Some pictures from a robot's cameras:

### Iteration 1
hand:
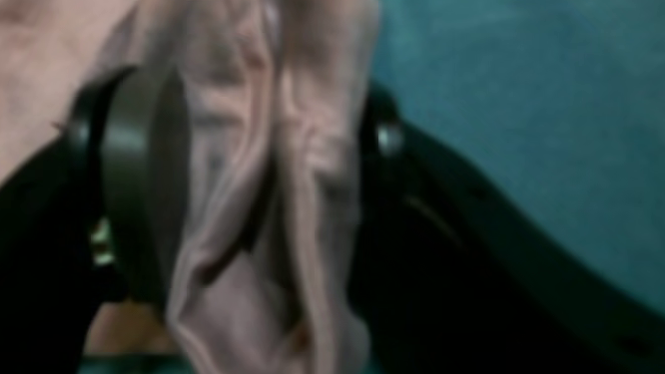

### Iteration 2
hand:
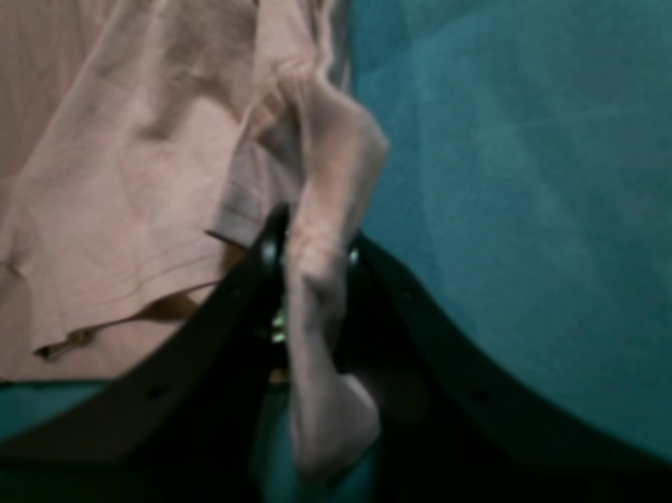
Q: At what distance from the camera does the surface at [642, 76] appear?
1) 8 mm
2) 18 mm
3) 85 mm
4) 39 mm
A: 3
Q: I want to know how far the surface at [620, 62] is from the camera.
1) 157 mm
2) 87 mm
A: 2
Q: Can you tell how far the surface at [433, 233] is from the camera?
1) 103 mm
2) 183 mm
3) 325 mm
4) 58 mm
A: 1
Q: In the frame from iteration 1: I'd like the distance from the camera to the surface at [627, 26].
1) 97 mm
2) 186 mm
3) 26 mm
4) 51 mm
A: 1
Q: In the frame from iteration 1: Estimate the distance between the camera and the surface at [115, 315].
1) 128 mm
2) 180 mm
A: 1
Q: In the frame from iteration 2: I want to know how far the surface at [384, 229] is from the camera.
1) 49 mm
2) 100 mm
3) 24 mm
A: 2
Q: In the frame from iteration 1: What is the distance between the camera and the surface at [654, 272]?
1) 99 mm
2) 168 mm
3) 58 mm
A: 1
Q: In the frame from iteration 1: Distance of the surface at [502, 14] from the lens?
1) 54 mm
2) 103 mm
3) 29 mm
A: 2
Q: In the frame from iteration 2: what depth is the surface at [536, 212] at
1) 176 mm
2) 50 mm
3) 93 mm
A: 3
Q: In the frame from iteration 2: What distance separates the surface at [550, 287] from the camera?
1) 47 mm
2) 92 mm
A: 2
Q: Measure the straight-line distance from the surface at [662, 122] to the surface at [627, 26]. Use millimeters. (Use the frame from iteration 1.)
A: 17 mm.
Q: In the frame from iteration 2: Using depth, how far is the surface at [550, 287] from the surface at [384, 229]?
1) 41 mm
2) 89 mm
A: 1
